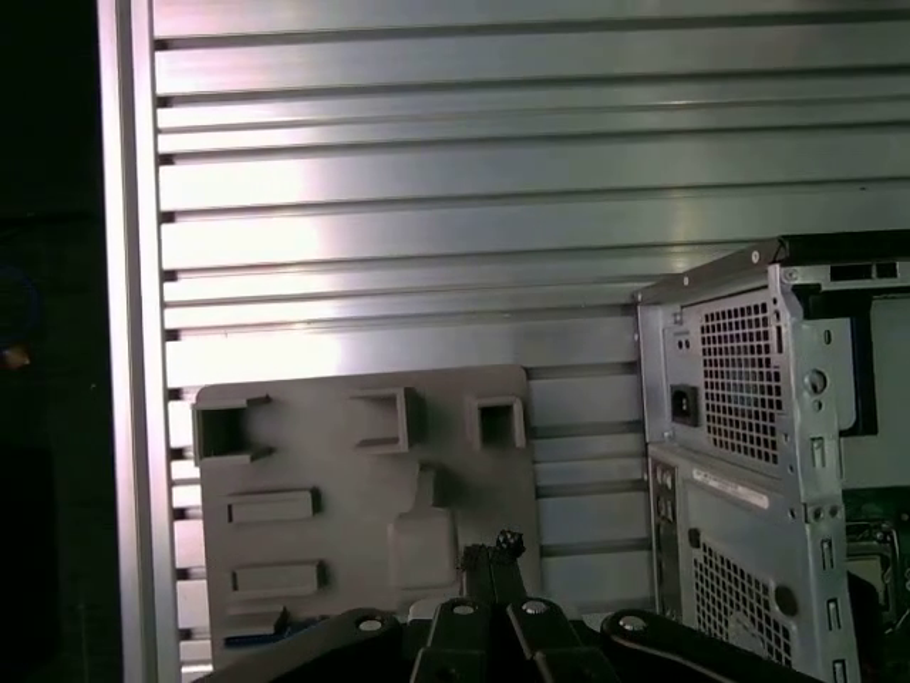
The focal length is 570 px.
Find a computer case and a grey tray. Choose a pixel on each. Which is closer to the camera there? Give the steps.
Computer case: pixel (740, 471), depth ≈ 26.9 cm
Grey tray: pixel (357, 485), depth ≈ 36.7 cm
Comparison: 26.9 < 36.7
Closer: computer case
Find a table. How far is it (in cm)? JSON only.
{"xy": [428, 187], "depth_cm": 38.2}
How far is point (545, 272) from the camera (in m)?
0.38
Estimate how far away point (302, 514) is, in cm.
35.6
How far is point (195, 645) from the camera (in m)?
0.37
